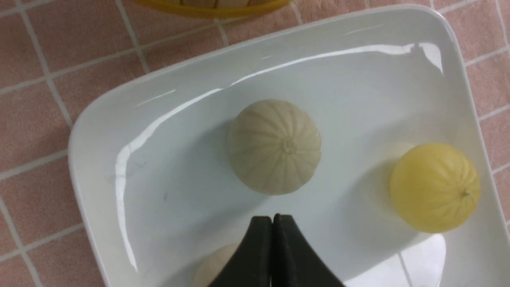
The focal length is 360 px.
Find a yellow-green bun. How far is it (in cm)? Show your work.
Location: (435, 187)
Edge pixels: (402, 155), (466, 220)
Size in pixels = sqrt((466 - 402)^2 + (220 - 155)^2) = 91 px
Physical size ≈ 5.1 cm
Distance = focal length * physical size / size in pixels = 360 * 5.1 / 91 = 20.2 cm
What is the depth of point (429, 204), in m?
0.205
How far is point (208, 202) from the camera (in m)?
0.209
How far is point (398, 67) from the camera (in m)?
0.232
